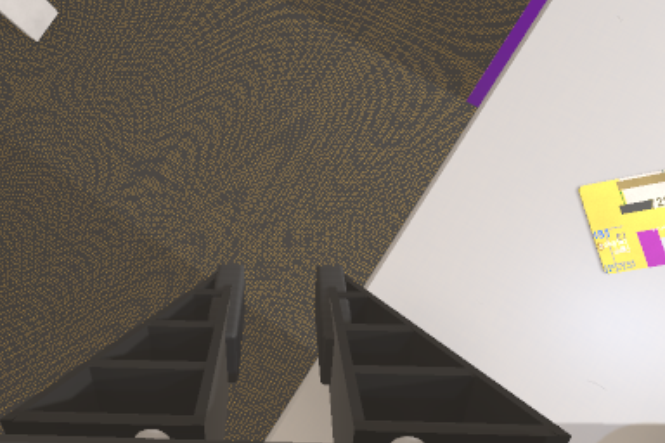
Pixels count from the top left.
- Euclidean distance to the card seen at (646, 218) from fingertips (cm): 28
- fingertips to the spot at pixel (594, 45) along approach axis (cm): 24
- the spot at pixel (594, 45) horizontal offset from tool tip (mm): right 199
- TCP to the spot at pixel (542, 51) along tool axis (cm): 24
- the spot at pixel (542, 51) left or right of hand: right
